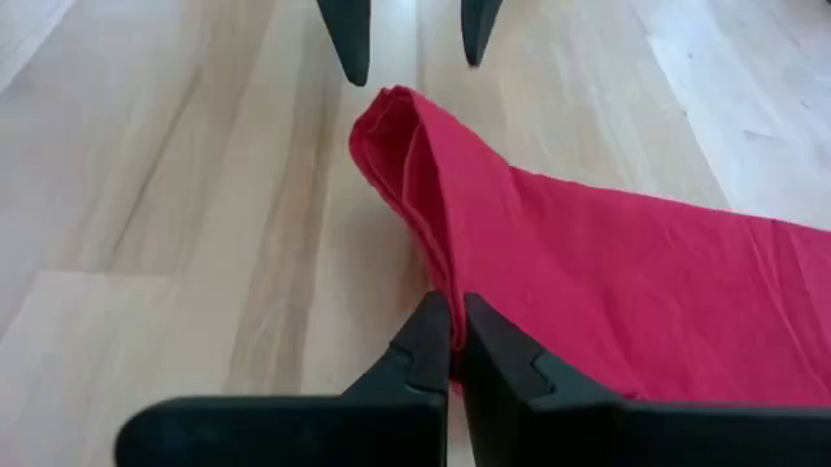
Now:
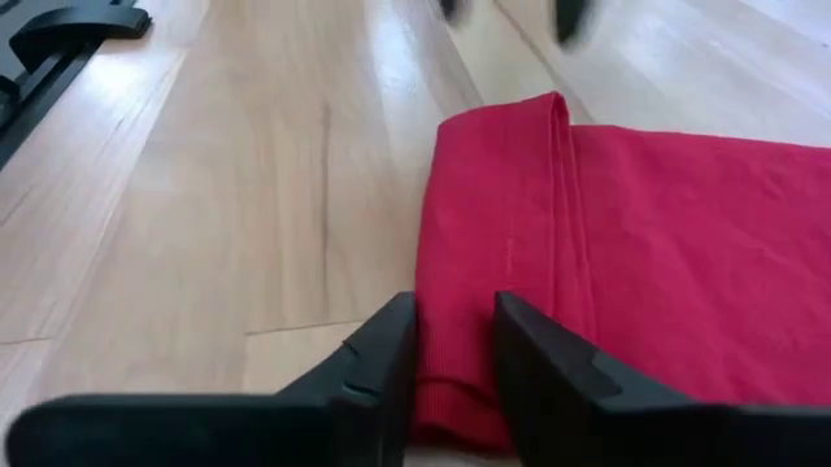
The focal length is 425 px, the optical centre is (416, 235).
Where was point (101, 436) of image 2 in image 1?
on the gripper
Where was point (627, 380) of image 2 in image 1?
on the gripper
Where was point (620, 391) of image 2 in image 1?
on the gripper
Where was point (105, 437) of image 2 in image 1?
on the gripper
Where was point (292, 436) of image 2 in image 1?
on the gripper
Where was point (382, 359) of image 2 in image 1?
on the gripper
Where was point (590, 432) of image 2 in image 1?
on the gripper
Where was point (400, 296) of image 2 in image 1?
on the gripper
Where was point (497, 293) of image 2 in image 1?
on the gripper
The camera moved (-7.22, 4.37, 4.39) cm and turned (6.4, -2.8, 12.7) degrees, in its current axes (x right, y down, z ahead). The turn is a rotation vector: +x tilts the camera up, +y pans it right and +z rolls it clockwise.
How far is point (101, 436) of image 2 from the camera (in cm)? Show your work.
Same point in image 1: it moves with the camera, so can't triangulate
Estimated depth ≈ 3.6 cm
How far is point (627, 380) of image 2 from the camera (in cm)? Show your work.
Same point in image 1: it moves with the camera, so can't triangulate
Estimated depth ≈ 6.4 cm
